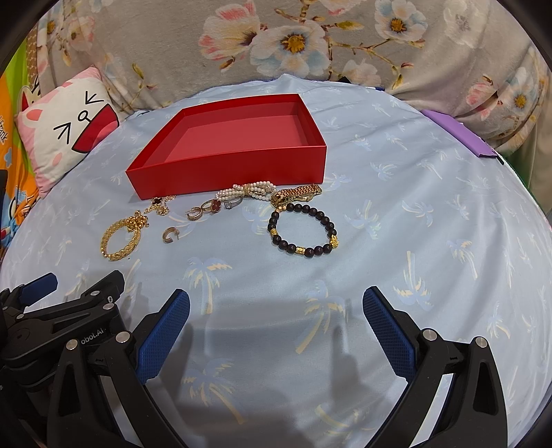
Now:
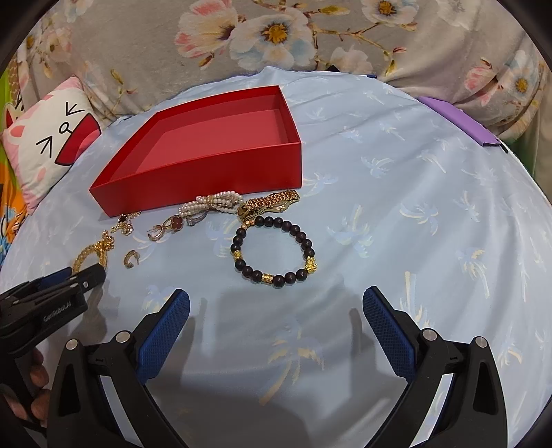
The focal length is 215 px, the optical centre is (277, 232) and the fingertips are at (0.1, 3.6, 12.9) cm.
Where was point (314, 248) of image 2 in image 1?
[336, 229]
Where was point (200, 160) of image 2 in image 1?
[230, 154]
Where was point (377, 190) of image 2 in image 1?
[383, 190]
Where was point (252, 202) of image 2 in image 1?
[284, 191]
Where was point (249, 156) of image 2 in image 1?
[277, 154]
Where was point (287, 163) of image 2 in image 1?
[312, 162]
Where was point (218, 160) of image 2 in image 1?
[248, 156]
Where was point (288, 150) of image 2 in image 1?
[314, 151]
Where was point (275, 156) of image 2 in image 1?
[301, 156]
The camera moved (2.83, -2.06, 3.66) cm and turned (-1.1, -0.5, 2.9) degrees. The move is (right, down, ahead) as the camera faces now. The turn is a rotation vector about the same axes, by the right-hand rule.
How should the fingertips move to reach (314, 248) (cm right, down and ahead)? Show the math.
Same point in image 1: (336, 229)
Lens distortion: small
Without the rotation = (336, 229) rotated by (1.1, 0.5, -2.9) degrees = (338, 222)
Disparity in y = 222 - 248 = -26 px
Pixels from centre = 222 - 232 = -10 px
Depth = (focal length * move down - pixels from centre * move ahead) / disparity = (215 * (-2.06) - (-10) * 3.66) / (-26) = (-442.9 - (-36.6)) / (-26) = -406.3 / (-26) = 15.6 cm
Right of the camera = (x - centre x) * depth / focal length = (314 - 277) * 15.6 / 215 = 2.7 cm
Down from the camera = (y - centre y) * depth / focal length = (248 - 232) * 15.6 / 215 = 1.2 cm
From the fingertips = (right, down, depth) - fingertips = (2.7, 1.2, 15.6) - (0.1, 3.6, 12.9) = (2.6, -2.4, 2.7) cm
Between the fingers? no
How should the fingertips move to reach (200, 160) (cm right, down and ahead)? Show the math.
Same point in image 1: (230, 154)
Lens distortion: too large to triangulate
Depth by eye ≈ 17.2 cm
Right of the camera ≈ -6.8 cm
Down from the camera ≈ -6.3 cm
From the fingertips = (right, down, depth) - fingertips = (-6.8, -6.3, 17.2) - (0.1, 3.6, 12.9) = (-6.9, -9.9, 4.3) cm
Between the fingers? no
